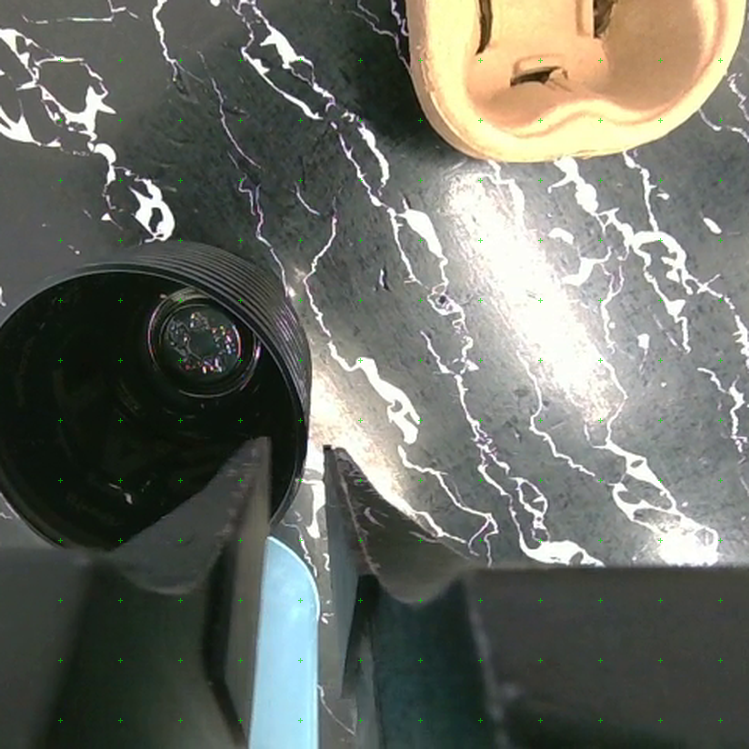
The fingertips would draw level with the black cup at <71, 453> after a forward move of 25mm.
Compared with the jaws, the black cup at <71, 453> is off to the left.
